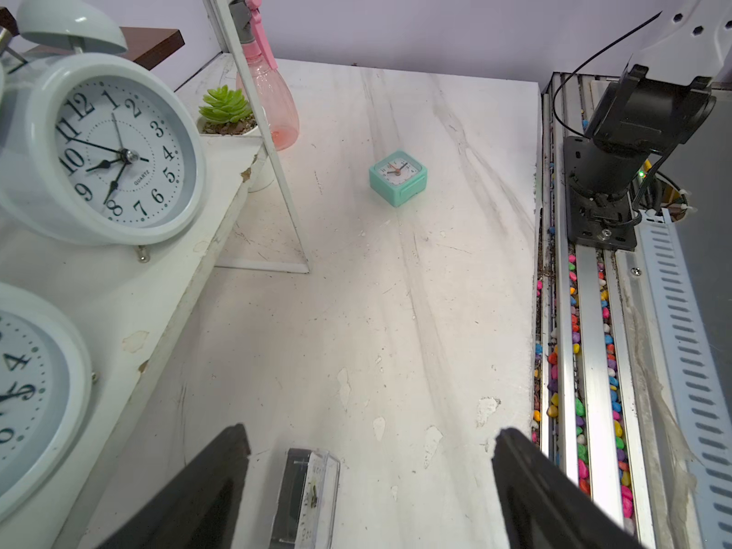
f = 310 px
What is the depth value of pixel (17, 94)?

Pixel (17, 94) sits about 11.9cm away.

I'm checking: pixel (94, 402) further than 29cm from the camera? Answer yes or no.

No

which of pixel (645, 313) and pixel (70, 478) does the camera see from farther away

Pixel (645, 313) is farther.

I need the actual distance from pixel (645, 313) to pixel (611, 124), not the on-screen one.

~18.3cm

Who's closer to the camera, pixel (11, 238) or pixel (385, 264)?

That would be pixel (11, 238).

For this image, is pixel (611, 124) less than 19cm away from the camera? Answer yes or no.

No

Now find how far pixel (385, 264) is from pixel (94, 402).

It's about 28.1cm.

